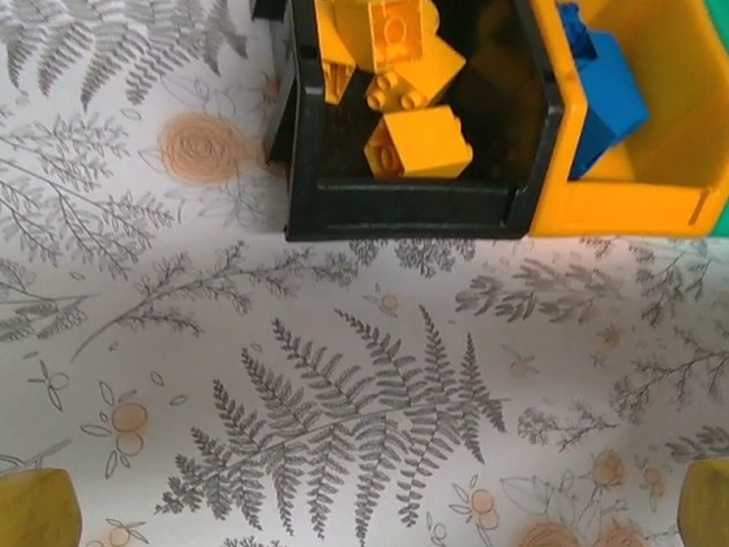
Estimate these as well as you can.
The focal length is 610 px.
The estimated depth of the black bin at 298,130 from the camera is 234mm.
The range from the camera to the spot at pixel 229,14 is 327mm.
The spot at pixel 190,181 has a depth from the camera of 284mm.
The black bin at 298,130 and the spot at pixel 56,226 are 113mm apart.
From the lens, the spot at pixel 480,2 is about 313mm away.
The vector from the spot at pixel 723,452 to the spot at pixel 229,14 has a length of 356mm.
